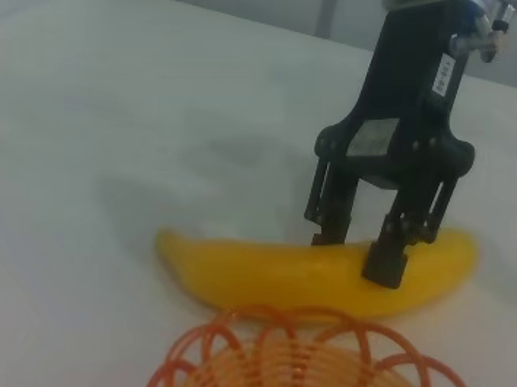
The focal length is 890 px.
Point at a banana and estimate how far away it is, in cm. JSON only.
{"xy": [246, 272], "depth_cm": 44.6}
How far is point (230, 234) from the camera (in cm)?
51.8
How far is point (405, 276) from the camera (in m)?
0.46
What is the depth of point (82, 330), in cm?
41.7
